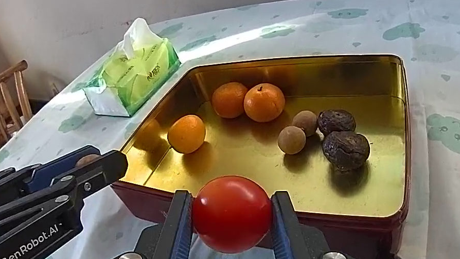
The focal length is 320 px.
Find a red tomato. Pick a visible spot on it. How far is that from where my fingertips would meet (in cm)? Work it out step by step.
Where the fingertips would meet: at (233, 207), depth ≈ 12.9 cm
Red tomato: at (230, 209), depth ≈ 10.8 cm
Ahead = object depth − fingertip depth = 10.8 − 12.9 = -2.1 cm
Right of the fingertips ≈ -0.1 cm
Down from the fingertips ≈ -0.5 cm
Distance = √(ahead² + right² + down²) = √((-2.1)² + (-0.1)² + (-0.5)²) = 2.2 cm
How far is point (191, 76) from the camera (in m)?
0.365
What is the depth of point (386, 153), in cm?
24.0
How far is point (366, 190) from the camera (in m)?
0.221
